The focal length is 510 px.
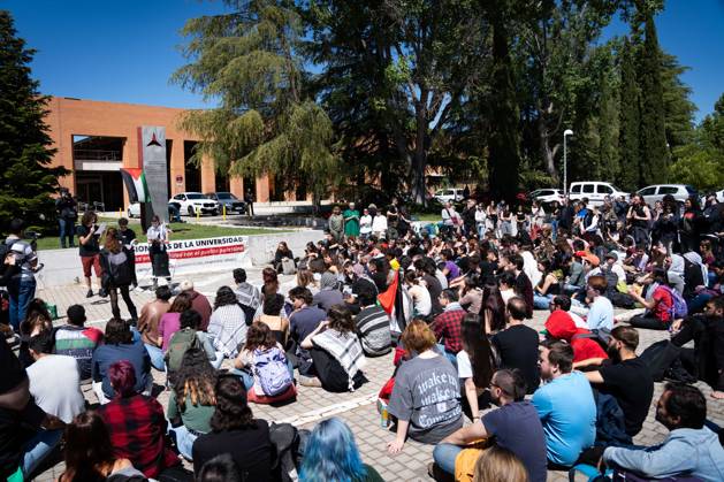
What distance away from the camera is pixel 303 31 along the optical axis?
26625mm

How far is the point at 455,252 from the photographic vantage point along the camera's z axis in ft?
42.0

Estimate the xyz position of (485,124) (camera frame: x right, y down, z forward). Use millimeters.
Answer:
(7465, -7046, 31125)

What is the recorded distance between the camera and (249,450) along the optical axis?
3.53 m

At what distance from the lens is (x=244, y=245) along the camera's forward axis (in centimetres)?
1756

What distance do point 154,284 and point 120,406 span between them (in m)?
10.5

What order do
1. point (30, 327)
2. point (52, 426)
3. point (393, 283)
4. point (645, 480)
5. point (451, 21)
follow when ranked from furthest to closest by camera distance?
point (451, 21) > point (393, 283) > point (30, 327) > point (52, 426) > point (645, 480)

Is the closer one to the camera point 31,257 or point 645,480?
point 645,480

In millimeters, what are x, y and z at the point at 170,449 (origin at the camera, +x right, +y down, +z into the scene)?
(-1589, 1732, 4270)

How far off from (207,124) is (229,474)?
24751mm

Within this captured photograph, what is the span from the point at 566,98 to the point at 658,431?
116ft

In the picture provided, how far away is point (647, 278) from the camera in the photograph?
9062 mm

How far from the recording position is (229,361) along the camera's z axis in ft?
25.2

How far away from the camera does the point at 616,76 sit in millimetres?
37219

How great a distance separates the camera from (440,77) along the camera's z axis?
26.8 metres

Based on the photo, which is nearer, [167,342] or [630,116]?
[167,342]

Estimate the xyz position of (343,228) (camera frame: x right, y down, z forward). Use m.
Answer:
(-0.60, -0.42, 16.86)

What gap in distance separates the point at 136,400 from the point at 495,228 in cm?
1785

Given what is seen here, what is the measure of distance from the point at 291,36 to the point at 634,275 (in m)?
21.0

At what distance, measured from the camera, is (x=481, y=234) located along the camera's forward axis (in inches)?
745

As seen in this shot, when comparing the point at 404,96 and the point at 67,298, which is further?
the point at 404,96

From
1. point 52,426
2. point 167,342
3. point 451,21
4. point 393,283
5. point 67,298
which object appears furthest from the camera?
point 451,21

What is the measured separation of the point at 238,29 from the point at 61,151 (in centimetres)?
2216
